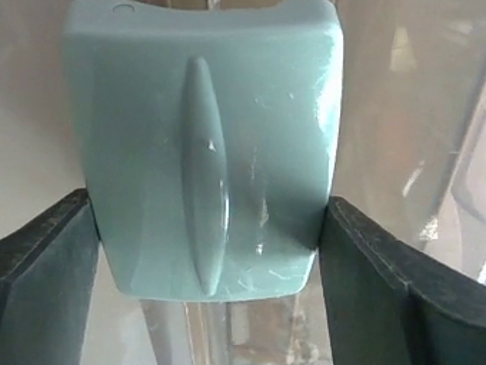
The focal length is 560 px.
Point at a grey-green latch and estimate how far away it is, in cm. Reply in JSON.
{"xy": [200, 152], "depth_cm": 11.6}
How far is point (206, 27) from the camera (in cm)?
10.4
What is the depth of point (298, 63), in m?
0.107
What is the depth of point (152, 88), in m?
0.109
